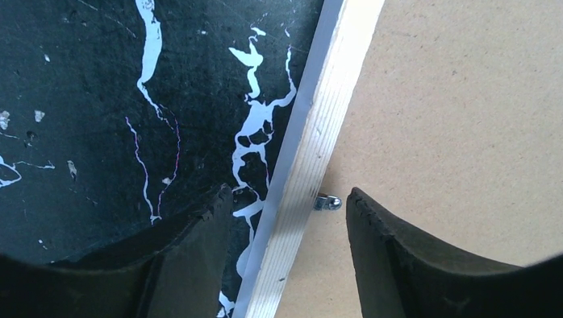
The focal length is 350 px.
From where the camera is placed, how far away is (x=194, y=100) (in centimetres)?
14.2

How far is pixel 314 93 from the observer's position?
0.140 metres

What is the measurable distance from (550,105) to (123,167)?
0.213 metres

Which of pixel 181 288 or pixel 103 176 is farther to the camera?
pixel 103 176

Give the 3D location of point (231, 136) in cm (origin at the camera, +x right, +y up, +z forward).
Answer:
(-2.2, 1.0, 15.2)

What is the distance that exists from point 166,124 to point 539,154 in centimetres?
19.6

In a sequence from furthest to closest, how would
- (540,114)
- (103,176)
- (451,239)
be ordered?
(451,239)
(540,114)
(103,176)

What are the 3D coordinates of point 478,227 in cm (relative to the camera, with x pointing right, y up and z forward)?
(11.6, -4.0, 20.1)

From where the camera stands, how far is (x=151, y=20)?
126mm

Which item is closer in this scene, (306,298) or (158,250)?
(158,250)

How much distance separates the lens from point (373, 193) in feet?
0.578

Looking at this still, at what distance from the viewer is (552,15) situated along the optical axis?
155mm

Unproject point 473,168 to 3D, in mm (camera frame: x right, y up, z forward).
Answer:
(103, -5, 182)

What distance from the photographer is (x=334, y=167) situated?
165 mm

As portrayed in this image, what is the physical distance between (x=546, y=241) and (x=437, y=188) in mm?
104

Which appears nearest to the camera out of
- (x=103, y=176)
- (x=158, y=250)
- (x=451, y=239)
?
(x=158, y=250)

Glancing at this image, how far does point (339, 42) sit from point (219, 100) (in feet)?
0.175

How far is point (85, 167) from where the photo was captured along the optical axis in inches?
5.72

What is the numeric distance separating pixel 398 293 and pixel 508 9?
14.4cm

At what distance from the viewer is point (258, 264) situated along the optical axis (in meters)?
0.174

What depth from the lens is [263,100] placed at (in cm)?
14.7

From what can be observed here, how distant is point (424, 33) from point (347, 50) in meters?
0.039

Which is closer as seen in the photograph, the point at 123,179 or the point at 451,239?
the point at 123,179
